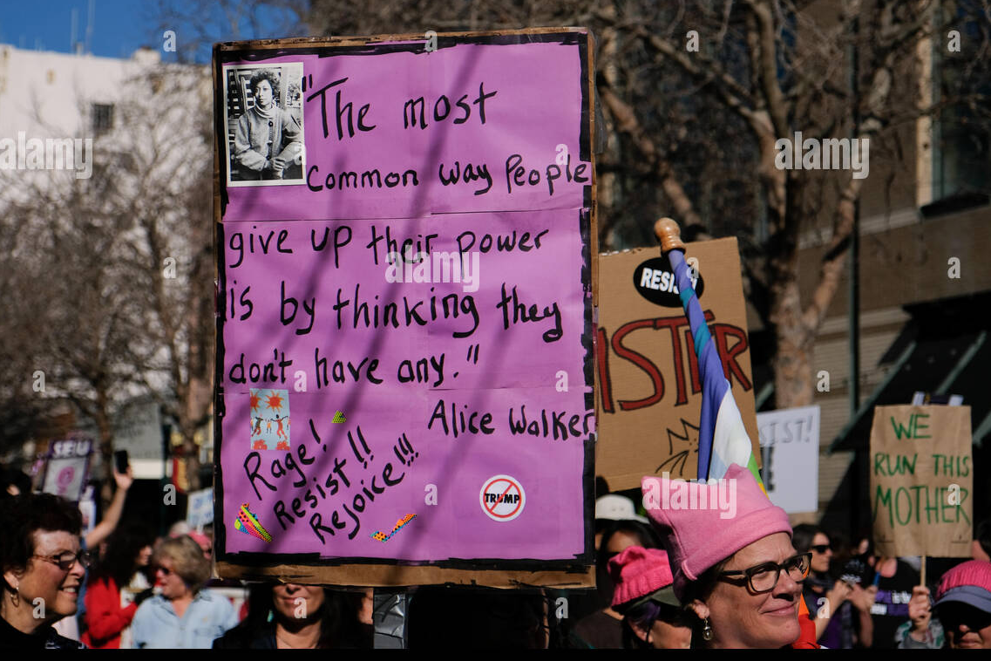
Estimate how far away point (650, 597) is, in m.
4.211
